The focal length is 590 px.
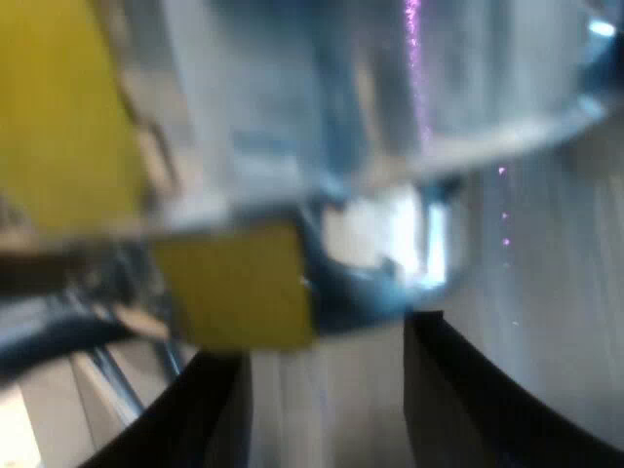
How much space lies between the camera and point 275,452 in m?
0.186

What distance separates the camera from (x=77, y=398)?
18.7cm

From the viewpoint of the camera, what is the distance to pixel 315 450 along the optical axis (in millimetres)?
185

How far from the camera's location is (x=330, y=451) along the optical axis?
18.4cm

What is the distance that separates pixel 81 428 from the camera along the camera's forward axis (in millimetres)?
190
